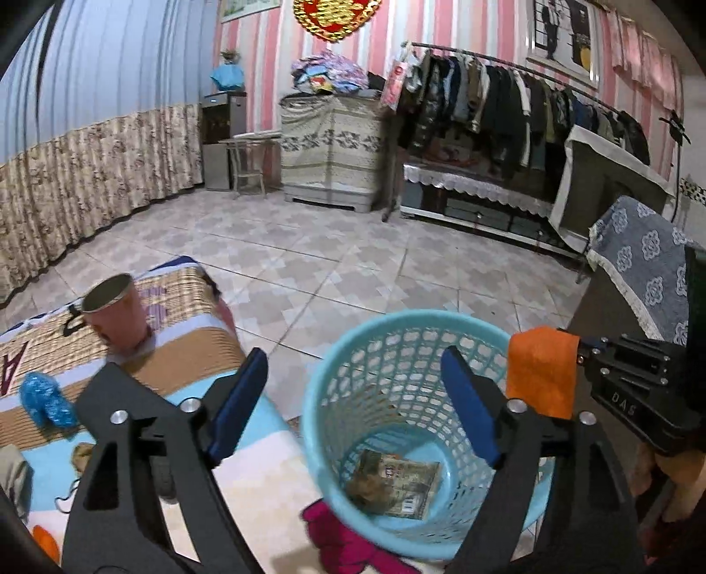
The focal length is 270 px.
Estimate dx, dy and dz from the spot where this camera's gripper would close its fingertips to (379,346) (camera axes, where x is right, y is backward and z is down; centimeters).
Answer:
(2.9, -15.7, 3.6)

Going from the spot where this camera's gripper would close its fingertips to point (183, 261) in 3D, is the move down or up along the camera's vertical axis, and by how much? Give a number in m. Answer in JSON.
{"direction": "up", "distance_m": 0.069}

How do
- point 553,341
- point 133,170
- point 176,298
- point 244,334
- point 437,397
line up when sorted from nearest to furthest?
point 553,341
point 176,298
point 437,397
point 244,334
point 133,170

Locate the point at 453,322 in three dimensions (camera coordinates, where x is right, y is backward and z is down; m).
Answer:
(0.115, -0.294, 0.047)

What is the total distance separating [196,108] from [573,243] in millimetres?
3575

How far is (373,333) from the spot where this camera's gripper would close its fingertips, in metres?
0.146

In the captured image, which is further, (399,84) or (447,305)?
(399,84)

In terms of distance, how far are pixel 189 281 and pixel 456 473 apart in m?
0.498

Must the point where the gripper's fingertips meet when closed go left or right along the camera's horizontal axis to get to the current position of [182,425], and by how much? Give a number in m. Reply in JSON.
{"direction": "left", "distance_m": 0.048}

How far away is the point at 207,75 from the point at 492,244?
3.215 meters

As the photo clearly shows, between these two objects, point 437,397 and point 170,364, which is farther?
point 437,397

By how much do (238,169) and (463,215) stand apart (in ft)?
6.736

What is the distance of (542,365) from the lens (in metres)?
0.160

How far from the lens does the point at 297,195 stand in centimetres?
210.1

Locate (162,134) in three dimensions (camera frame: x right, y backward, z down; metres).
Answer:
(-1.822, -1.849, -1.404)

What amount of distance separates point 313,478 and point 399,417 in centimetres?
25.5

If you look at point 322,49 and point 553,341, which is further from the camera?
point 322,49

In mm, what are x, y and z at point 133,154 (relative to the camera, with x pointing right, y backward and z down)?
(-1981, -1669, -1142)

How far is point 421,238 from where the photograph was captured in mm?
1718

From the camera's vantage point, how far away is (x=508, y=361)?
191mm

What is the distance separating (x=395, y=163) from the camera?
1.987m

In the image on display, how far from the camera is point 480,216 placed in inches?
71.21

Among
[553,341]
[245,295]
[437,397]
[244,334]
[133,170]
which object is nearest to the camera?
[553,341]

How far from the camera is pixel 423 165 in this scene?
5.999 feet

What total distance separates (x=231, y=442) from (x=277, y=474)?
0.131 meters

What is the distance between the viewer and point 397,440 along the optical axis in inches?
15.13

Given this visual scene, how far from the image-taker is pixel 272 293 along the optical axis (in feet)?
3.700
